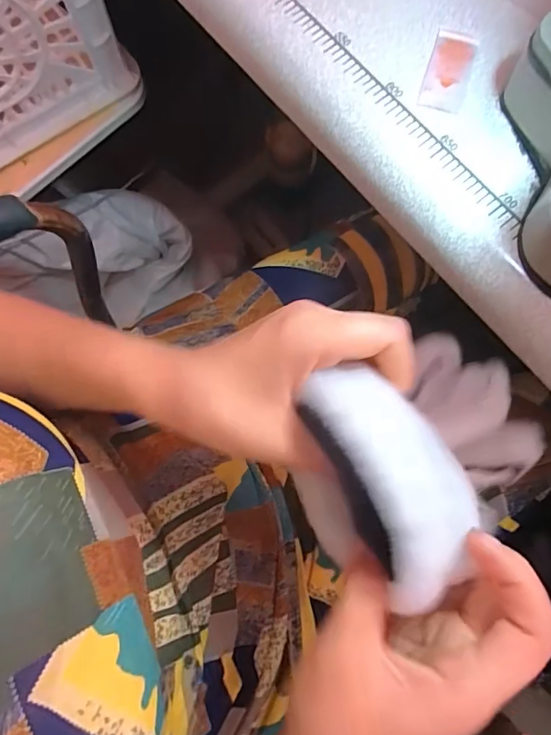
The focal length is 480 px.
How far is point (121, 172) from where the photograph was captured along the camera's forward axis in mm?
951

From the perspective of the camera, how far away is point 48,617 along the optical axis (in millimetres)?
220

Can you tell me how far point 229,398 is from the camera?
21.1 centimetres

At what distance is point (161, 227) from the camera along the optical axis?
769mm

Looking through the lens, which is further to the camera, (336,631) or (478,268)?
(478,268)

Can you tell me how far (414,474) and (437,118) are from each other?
0.224 metres

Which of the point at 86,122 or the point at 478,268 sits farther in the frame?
the point at 86,122

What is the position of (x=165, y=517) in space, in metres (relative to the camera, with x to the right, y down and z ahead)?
(-0.071, 0.097, 0.323)

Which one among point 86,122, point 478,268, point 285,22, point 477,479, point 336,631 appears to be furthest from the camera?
point 86,122

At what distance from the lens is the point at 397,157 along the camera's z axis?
29.1cm

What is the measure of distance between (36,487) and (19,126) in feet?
1.548

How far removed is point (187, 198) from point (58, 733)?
97.8 cm

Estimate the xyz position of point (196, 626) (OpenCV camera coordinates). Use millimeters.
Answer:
(-48, 160, 308)

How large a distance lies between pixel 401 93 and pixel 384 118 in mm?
21

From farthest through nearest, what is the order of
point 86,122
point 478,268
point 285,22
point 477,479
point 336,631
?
point 86,122
point 285,22
point 478,268
point 477,479
point 336,631

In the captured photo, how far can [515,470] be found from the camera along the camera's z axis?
22.8 cm

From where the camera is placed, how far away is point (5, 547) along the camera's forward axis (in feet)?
0.711

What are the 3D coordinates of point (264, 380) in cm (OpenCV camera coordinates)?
(-0.4, 0.5, 20.9)

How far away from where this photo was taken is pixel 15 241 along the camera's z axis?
0.646 meters

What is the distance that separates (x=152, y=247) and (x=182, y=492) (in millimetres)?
531

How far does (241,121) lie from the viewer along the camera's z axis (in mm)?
866

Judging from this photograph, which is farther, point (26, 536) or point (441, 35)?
point (441, 35)

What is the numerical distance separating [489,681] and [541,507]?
670 millimetres
